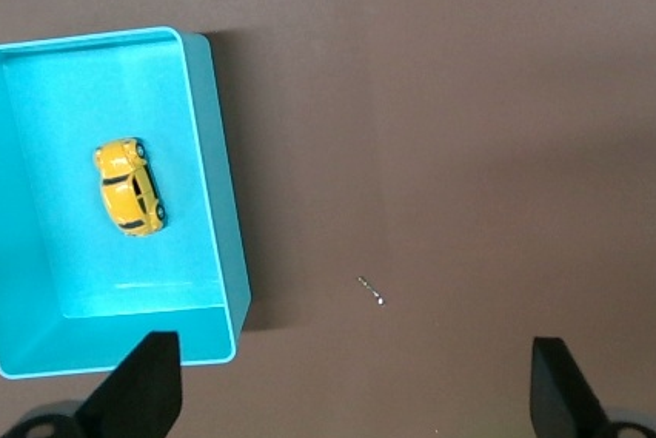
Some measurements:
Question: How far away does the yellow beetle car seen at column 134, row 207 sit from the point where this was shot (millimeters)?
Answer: 572 millimeters

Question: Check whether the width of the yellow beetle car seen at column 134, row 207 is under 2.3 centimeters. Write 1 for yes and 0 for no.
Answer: 0

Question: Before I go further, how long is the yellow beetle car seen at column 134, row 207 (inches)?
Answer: 3.8 inches

